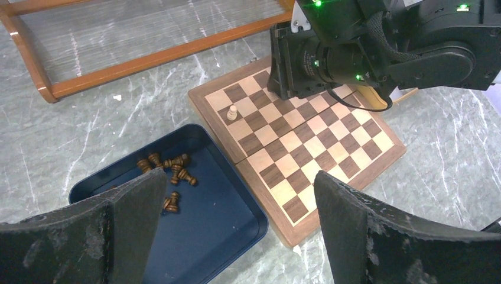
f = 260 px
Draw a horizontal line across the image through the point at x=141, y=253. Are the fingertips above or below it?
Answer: above
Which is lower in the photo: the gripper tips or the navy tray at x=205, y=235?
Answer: the navy tray at x=205, y=235
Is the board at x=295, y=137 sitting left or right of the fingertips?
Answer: right
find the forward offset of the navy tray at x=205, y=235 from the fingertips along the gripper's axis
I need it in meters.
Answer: 0.05
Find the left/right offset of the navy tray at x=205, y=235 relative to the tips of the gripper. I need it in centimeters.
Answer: left 6
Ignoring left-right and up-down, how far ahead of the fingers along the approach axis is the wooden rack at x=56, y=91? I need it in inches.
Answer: 8
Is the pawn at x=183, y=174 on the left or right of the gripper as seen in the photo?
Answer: left
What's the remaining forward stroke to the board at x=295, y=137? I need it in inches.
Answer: 8
